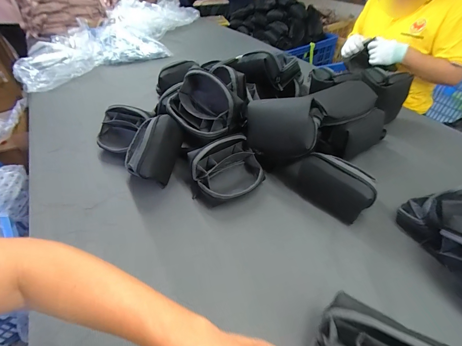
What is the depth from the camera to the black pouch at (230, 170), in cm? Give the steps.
Edges: (193, 197), (262, 169)
Actual span across the line of sight ≈ 18.4 cm
Span in pixels = sqrt((262 - 193)^2 + (197 - 169)^2) = 74 px
Focal length ≈ 240 px
Distance from the camera = focal length * actual span / span in pixels = 240 * 18.4 / 74 = 59.7 cm
